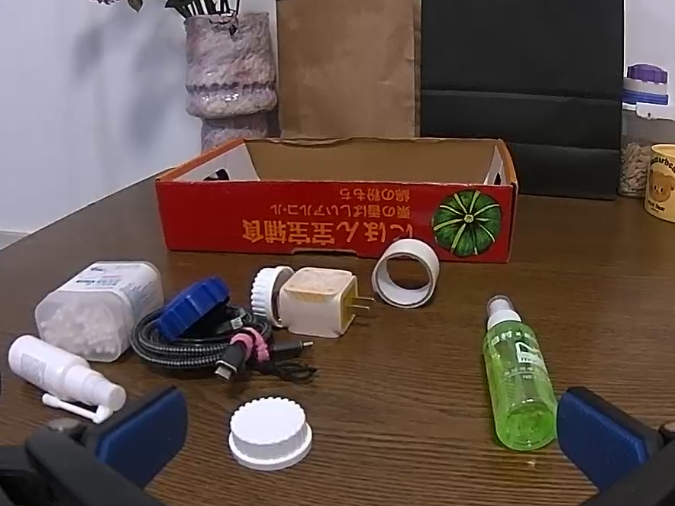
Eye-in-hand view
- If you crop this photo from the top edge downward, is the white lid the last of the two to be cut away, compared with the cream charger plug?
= yes
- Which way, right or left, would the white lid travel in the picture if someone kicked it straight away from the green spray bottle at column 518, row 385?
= left
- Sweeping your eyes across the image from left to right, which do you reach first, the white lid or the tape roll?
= the white lid
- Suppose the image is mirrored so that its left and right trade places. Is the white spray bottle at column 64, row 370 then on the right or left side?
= right
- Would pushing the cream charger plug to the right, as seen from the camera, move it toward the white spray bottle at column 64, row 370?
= no
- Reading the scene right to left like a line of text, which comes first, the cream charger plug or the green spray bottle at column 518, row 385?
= the green spray bottle
